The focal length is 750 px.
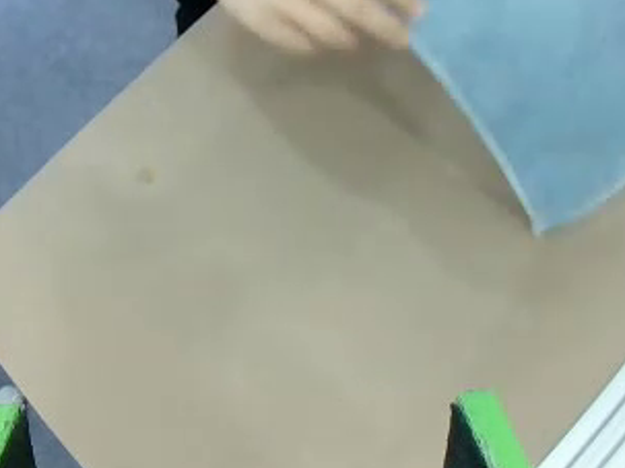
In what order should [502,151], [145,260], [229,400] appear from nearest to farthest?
[502,151] → [229,400] → [145,260]

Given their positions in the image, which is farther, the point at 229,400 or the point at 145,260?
the point at 145,260

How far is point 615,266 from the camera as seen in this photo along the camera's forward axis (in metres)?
0.721

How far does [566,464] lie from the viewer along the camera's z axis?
0.799 metres

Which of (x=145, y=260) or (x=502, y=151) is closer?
(x=502, y=151)

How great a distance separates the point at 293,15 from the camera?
0.547 metres

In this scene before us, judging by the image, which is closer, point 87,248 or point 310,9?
point 310,9

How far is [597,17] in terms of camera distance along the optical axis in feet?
2.078

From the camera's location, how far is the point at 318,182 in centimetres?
78.0

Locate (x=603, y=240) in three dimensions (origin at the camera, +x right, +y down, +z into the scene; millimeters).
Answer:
(299, 8, 731)

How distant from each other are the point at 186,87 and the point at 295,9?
31.3cm

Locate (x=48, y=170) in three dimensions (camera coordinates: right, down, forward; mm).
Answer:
(-302, -73, 817)

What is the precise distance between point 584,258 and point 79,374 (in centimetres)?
53.4

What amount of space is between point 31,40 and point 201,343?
1.515m

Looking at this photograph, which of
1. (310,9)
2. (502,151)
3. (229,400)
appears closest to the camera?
(310,9)

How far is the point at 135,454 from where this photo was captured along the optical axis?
0.718 metres

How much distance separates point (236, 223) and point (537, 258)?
12.28 inches

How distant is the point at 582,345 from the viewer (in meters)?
0.703

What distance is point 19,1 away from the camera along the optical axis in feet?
6.499

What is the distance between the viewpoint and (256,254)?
0.764 meters

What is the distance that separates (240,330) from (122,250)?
6.19 inches

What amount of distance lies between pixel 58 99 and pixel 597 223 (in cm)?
152.1

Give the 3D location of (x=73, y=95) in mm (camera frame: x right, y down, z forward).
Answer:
(-624, -363, 1866)
